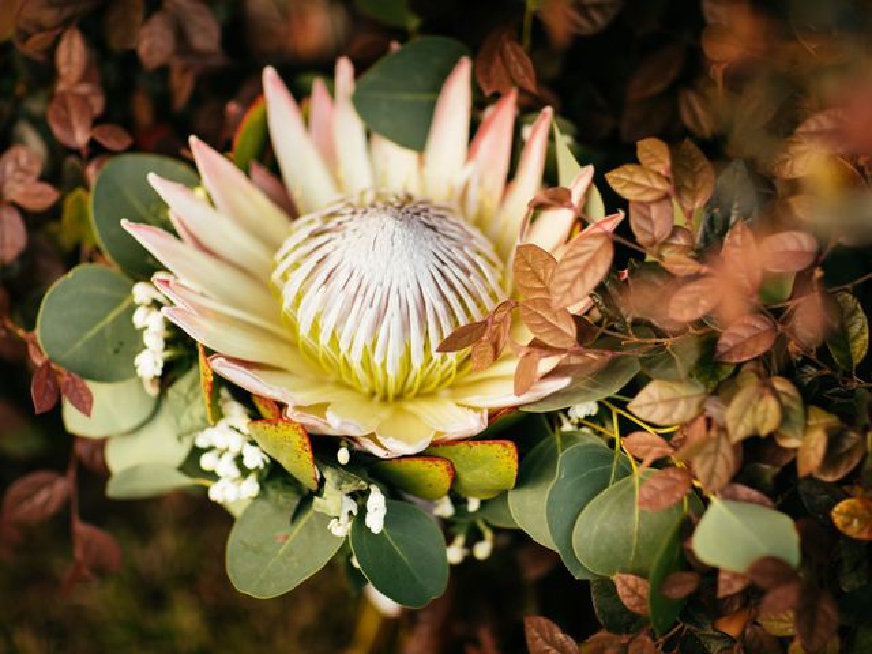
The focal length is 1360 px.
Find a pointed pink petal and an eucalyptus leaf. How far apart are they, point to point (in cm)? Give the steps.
Pointed pink petal: pixel (296, 149), depth ≈ 49.4 cm
Eucalyptus leaf: pixel (132, 206), depth ≈ 48.4 cm
Offset across the image ≈ 6.1 cm
Depth offset = 49.4 − 48.4 = 1.0 cm
Total distance = √(offset across the image² + depth offset²) = √(6.1² + 1.0²) = 6.2 cm
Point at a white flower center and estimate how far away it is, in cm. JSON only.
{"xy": [384, 290], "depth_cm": 45.5}
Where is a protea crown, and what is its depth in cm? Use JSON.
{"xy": [359, 263], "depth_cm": 45.5}
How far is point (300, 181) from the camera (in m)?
0.498
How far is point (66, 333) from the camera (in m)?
0.467
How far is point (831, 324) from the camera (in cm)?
41.7
